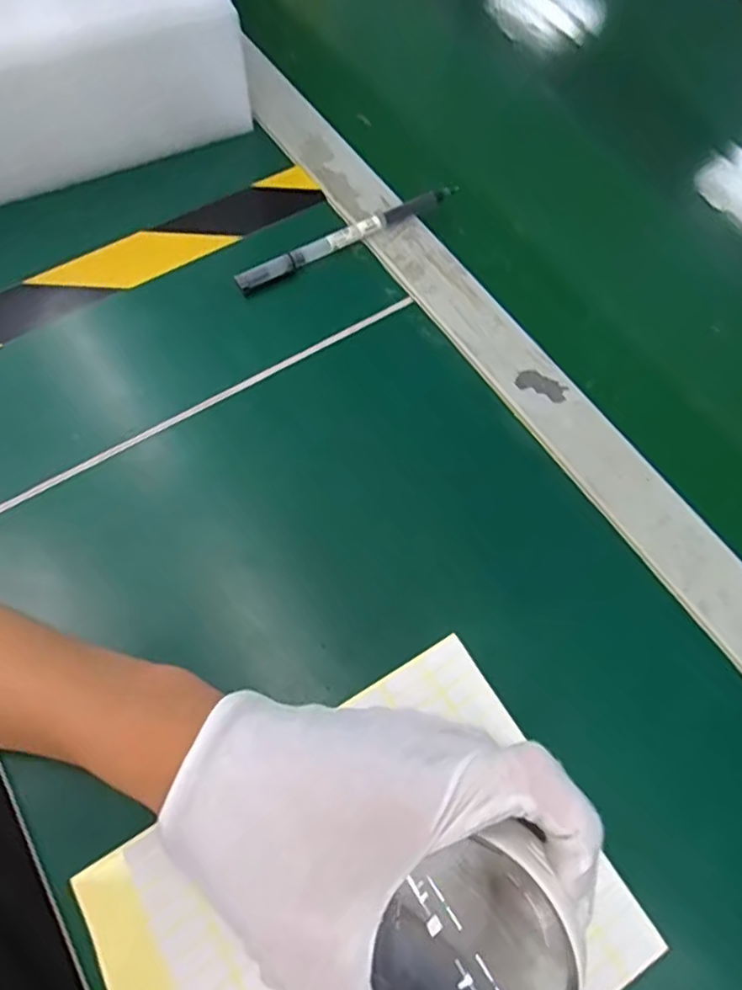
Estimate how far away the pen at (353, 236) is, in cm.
41.2
